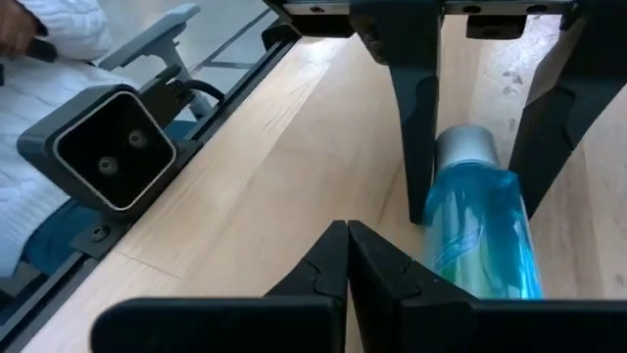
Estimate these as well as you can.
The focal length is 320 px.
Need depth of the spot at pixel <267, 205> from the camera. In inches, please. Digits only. 5.8
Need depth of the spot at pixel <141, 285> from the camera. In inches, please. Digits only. 5.1
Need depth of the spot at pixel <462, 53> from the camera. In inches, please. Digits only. 8.0
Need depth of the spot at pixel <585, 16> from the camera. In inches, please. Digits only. 3.5
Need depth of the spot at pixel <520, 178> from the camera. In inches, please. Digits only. 4.3
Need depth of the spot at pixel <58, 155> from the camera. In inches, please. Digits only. 4.8
